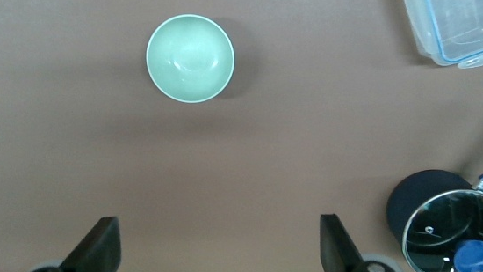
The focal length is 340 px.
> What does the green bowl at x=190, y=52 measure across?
About 13.8 cm, judging by the image.
